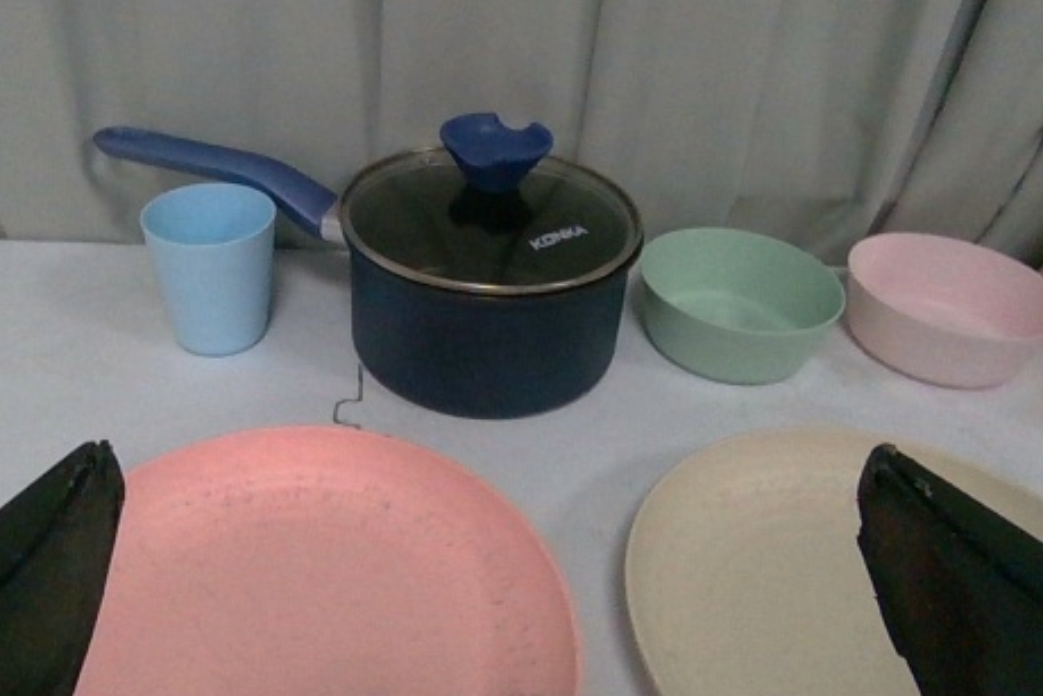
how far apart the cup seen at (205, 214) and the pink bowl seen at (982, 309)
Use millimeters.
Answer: 509
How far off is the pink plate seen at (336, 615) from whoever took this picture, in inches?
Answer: 15.1
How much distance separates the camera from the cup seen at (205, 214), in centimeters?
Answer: 55.4
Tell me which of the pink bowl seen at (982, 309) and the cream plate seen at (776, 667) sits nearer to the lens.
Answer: cream plate
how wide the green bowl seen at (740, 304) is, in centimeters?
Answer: 11.8
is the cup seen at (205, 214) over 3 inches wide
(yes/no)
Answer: No
